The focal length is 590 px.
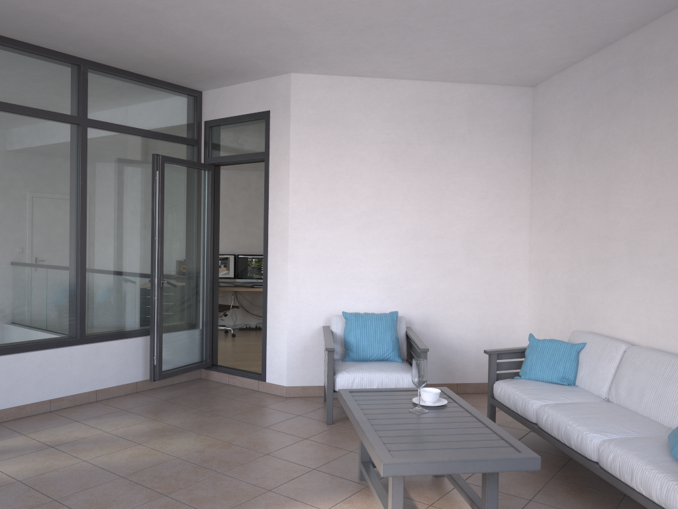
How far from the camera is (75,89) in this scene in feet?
16.0

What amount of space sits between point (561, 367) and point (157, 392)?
3.50m

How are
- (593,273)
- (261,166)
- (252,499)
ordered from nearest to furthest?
1. (252,499)
2. (593,273)
3. (261,166)

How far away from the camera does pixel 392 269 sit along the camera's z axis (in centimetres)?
540

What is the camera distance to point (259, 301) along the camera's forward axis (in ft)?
32.9

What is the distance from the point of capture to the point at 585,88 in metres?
4.68

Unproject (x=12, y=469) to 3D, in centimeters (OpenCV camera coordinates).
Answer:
(-196, 129, 353)

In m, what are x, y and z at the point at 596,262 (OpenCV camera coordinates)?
(1.98, 0.06, 4.50)

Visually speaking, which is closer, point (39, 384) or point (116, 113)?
point (39, 384)

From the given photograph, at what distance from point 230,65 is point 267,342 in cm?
247

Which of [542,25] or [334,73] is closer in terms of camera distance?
[542,25]

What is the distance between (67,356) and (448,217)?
139 inches

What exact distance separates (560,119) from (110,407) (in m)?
4.52

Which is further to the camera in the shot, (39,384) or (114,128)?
(114,128)

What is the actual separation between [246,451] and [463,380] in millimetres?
2404

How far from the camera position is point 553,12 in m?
3.78

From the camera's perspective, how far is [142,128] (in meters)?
5.41

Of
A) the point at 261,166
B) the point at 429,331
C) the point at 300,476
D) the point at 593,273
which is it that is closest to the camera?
the point at 300,476

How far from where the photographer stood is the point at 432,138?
5.43m

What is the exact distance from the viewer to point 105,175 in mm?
5126

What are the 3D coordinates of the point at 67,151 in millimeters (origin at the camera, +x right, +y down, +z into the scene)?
(-2238, -850, 4847)

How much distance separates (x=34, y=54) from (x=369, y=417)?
3.84 metres

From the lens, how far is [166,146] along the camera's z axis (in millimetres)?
5629
